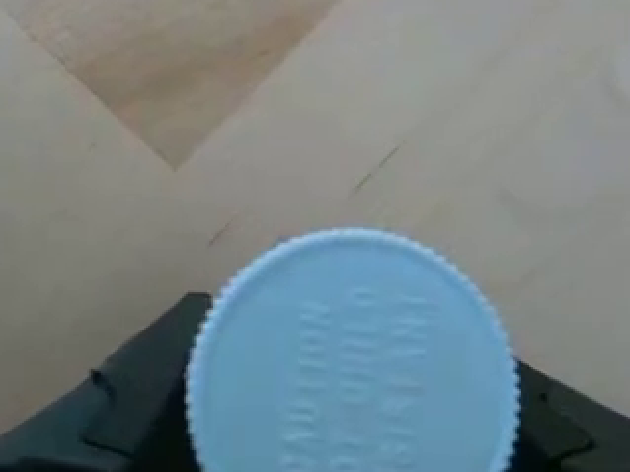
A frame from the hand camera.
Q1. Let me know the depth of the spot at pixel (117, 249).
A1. 11.0 centimeters

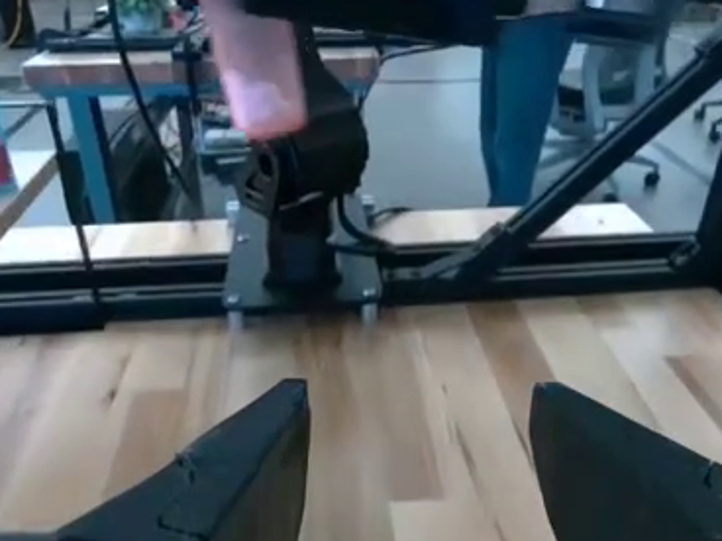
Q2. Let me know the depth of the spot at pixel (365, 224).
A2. 60.9 centimeters

